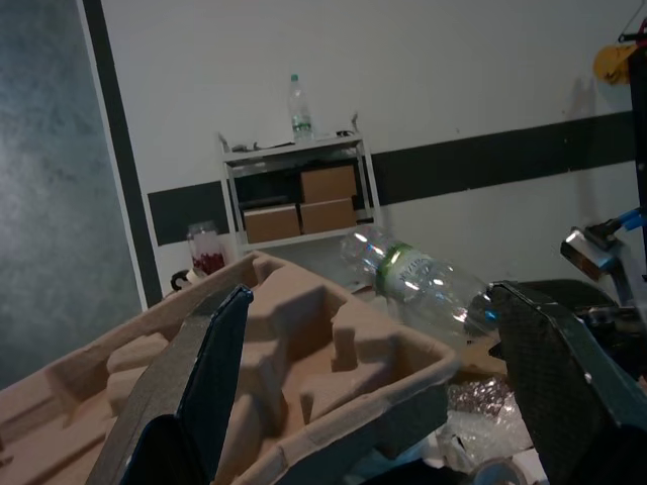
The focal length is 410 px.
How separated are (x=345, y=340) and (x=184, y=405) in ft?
0.723

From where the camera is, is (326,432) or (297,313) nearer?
(326,432)

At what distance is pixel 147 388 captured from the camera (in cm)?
7.0

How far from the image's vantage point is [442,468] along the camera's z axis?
0.923 ft

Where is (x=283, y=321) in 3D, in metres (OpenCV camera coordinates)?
(-0.033, 0.061, 0.312)

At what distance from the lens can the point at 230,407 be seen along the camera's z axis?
0.286 feet

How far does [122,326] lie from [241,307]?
1.092 feet

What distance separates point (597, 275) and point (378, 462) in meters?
0.237

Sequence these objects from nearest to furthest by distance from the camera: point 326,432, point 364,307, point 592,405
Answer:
1. point 592,405
2. point 326,432
3. point 364,307

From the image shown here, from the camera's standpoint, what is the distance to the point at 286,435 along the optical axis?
0.833ft

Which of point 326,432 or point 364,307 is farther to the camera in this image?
point 364,307

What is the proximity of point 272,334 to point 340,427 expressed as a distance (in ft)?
0.362

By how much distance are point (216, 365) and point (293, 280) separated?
275 mm

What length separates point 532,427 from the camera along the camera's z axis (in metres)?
0.085

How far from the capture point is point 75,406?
358 millimetres

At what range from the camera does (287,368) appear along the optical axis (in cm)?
30.6

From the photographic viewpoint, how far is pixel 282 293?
33.0 centimetres

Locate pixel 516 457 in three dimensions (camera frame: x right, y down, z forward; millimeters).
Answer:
(138, 157, 298)

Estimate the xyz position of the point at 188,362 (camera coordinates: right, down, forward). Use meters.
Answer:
(-0.024, 0.021, 0.072)

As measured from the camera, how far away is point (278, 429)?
260 millimetres

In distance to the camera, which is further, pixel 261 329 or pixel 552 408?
pixel 261 329

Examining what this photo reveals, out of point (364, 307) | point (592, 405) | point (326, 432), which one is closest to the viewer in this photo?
point (592, 405)
